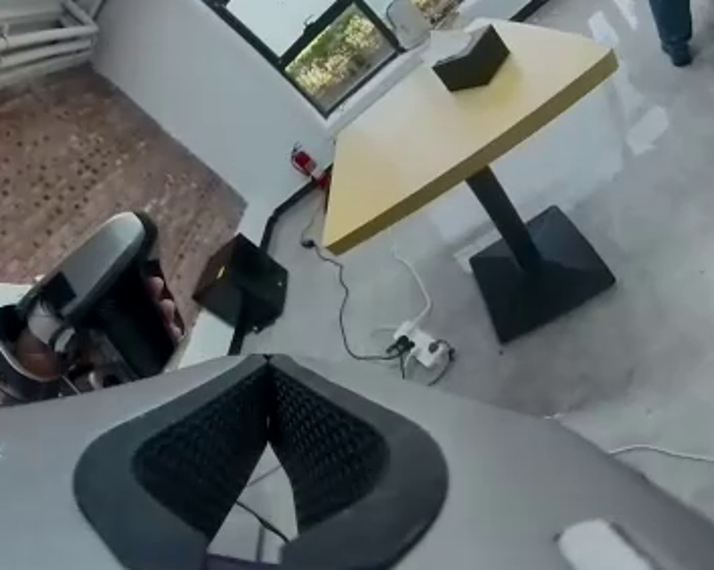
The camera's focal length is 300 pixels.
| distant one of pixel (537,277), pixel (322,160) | pixel (322,160) |
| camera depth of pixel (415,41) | 2.00 m |
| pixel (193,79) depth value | 1.92 m |
